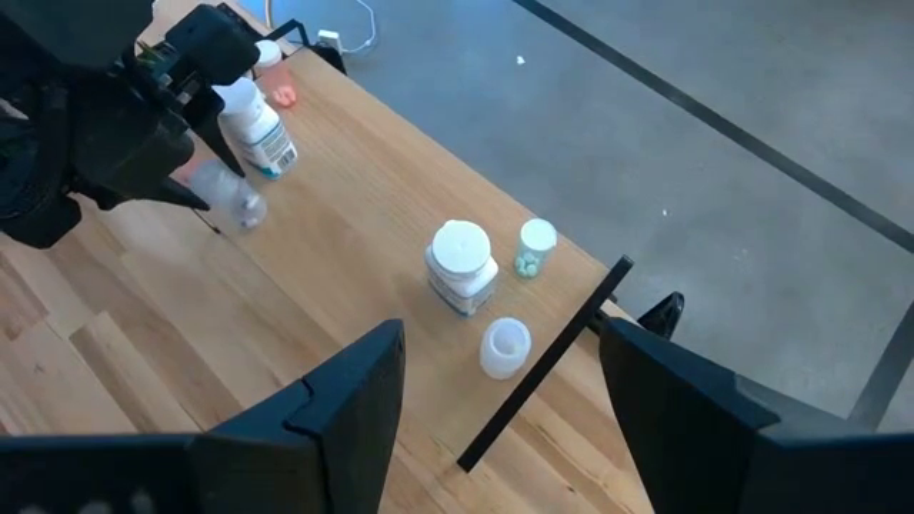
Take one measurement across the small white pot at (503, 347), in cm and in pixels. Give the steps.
Physical size ~ 3.4 cm
Edges: (481, 337), (526, 359)
Size in pixels = sqrt((526 - 481)**2 + (359 - 337)**2) = 50 px
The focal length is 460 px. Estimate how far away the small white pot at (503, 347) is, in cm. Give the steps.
Depth = focal length * physical size / size in pixels = 460 * 3.4 / 50 = 31.3 cm
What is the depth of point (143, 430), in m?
0.472
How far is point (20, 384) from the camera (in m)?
0.487
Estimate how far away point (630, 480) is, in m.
0.468
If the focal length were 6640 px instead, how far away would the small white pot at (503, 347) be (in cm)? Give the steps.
Depth = focal length * physical size / size in pixels = 6640 * 3.4 / 50 = 451.5 cm
